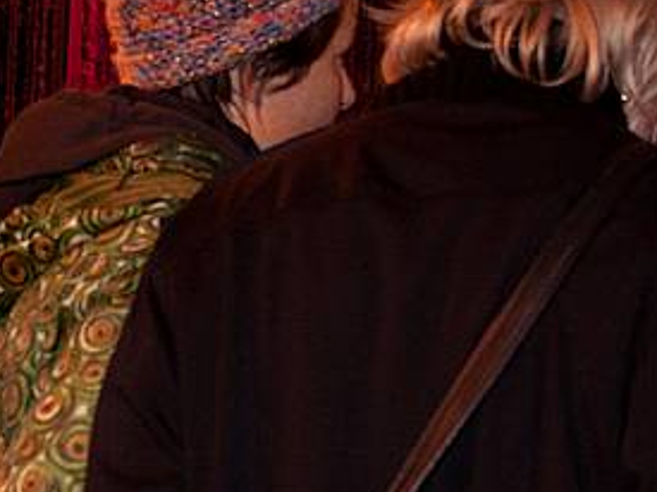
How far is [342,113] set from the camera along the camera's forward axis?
2.04 meters

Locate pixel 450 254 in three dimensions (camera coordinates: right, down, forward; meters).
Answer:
(0.10, 0.01, 1.61)

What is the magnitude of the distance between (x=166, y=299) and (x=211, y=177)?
0.21 m

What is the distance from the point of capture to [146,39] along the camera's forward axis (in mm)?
1977

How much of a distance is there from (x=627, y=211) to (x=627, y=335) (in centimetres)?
10

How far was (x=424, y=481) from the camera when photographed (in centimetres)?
158

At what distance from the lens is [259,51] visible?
6.49ft

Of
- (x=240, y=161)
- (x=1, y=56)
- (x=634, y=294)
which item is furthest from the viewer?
(x=1, y=56)

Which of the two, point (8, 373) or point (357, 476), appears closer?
point (357, 476)

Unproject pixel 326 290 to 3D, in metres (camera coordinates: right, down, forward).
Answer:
(0.00, 0.04, 1.65)

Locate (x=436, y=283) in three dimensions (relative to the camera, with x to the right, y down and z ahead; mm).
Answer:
(86, 30, 1611)

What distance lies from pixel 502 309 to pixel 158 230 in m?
0.43

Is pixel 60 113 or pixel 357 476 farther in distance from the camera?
pixel 60 113

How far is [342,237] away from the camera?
5.41 ft

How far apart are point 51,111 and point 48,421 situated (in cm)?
31

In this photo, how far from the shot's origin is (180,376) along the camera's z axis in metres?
1.71

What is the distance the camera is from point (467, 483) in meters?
1.60

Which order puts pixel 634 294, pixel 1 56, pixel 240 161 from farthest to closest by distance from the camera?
pixel 1 56, pixel 240 161, pixel 634 294

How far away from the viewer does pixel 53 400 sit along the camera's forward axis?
6.16 ft

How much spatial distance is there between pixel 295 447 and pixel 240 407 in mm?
75

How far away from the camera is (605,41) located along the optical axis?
5.53ft

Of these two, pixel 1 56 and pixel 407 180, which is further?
pixel 1 56

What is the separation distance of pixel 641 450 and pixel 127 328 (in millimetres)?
481
